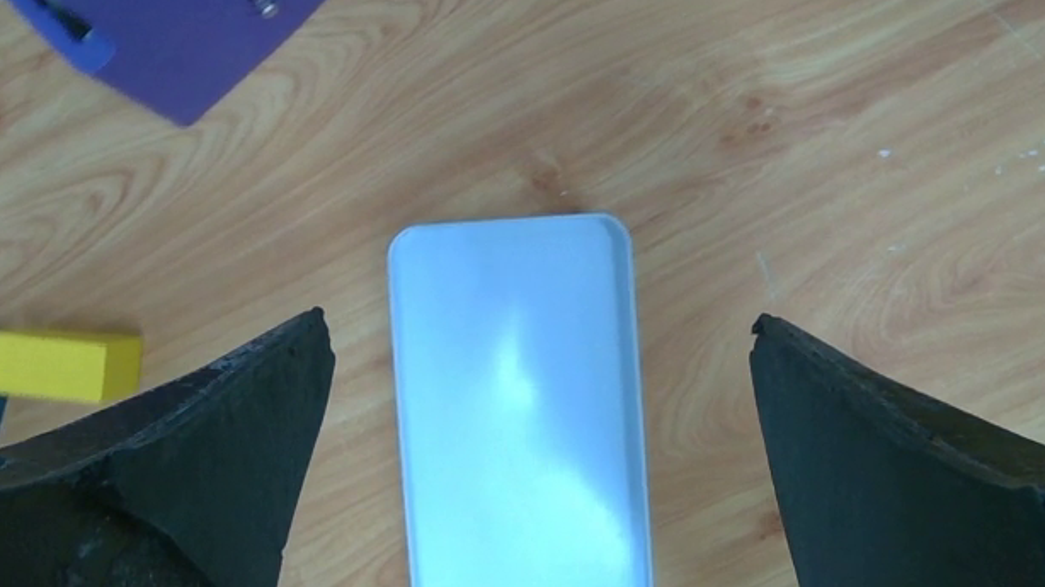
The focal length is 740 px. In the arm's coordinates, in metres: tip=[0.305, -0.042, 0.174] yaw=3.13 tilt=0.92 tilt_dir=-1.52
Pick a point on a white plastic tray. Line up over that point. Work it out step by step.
White plastic tray: pixel (511, 288)
Spot straight below the gripper: (572, 295)
Offset right in the image: about -0.026 m
Offset up in the image: about 0.002 m
Image right, in the arm's axes = (cos(yaw), sin(yaw)) = (cos(3.13), sin(3.13)) = (-1.000, 0.012)
Image up, in the arm's axes = (-sin(yaw), cos(yaw)) = (-0.012, -1.000)
Move = offset right * image right + offset up * image up = -0.026 * (-1.000, 0.012) + 0.002 * (-0.012, -1.000) = (0.026, -0.002) m
Target = tip + move = (0.305, -0.042) + (0.026, -0.002) = (0.331, -0.044) m
Distance to move = sqrt(0.026^2 + (-0.002)^2) = 0.026 m
Already lined up (within 0.02 m)? 0.026 >= 0.02, so no
